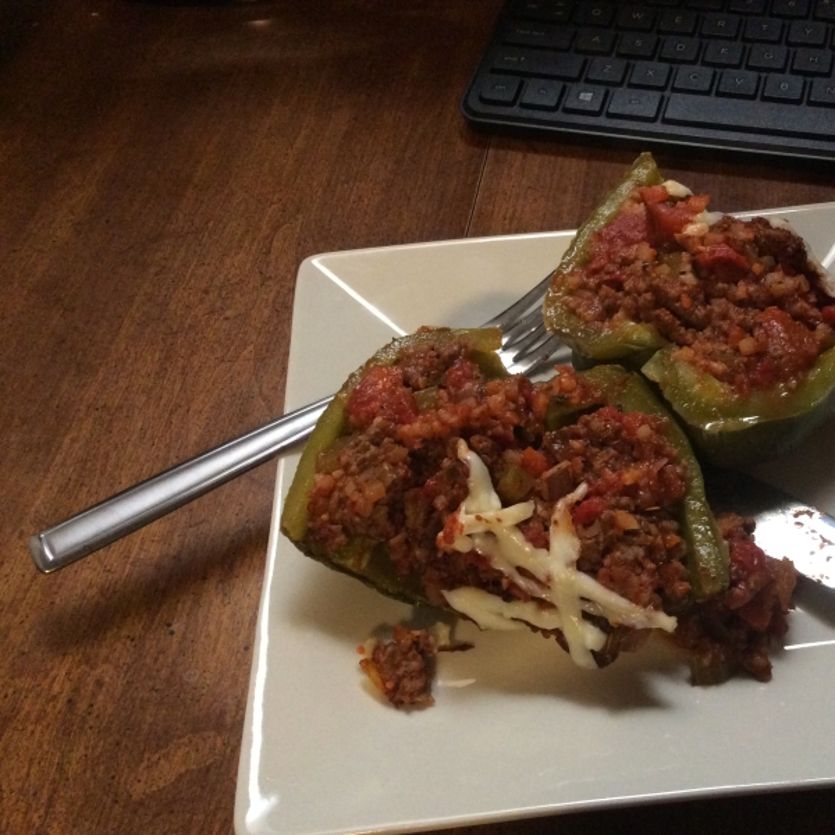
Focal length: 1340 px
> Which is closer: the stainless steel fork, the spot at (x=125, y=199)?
stainless steel fork
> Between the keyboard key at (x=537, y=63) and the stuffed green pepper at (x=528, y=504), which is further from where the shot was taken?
keyboard key
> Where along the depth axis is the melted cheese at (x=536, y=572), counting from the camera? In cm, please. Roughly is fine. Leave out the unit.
34
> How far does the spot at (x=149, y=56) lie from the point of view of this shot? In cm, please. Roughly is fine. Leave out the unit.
61
